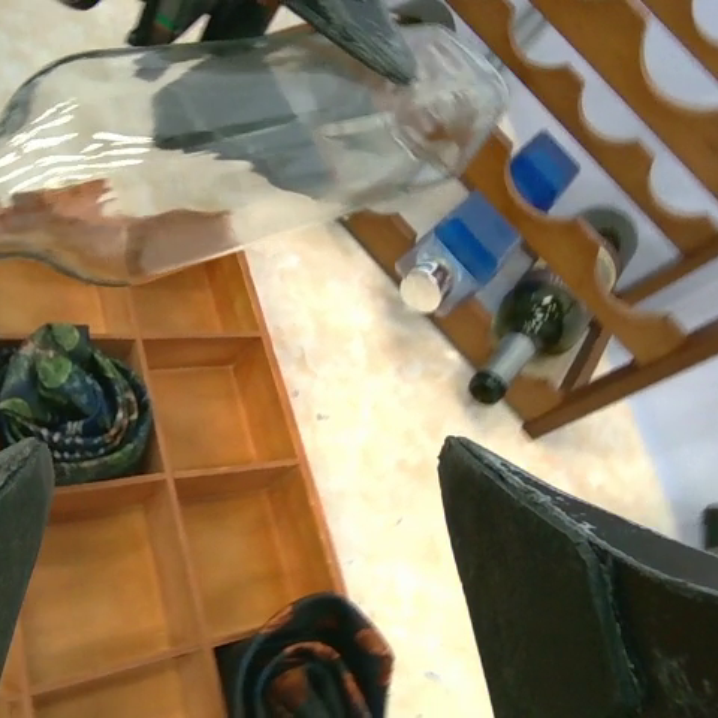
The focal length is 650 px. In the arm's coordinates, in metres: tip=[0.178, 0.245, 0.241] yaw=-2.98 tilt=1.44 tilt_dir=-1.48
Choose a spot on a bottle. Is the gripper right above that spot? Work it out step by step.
Bottle: at (151, 148)
Going straight down, the gripper lands at: (32, 618)
Error right in the image: about -0.032 m (measured in the arm's xy plane; from this camera angle, the point appears right of the landing spot)
Error up in the image: about 0.082 m
Image right, in the arm's axes = (cos(yaw), sin(yaw)) = (cos(-2.98), sin(-2.98)) = (-0.987, -0.161)
Image up, in the arm's axes = (-sin(yaw), cos(yaw)) = (0.161, -0.987)
Move = error right * image right + error up * image up = -0.032 * (-0.987, -0.161) + 0.082 * (0.161, -0.987) = (0.045, -0.076) m
New position = tip + move = (0.178, 0.245) + (0.045, -0.076) = (0.223, 0.169) m
Length of the move = sqrt(0.045^2 + (-0.076)^2) = 0.088 m
Lined up (within 0.02 m)? 0.088 >= 0.02, so no
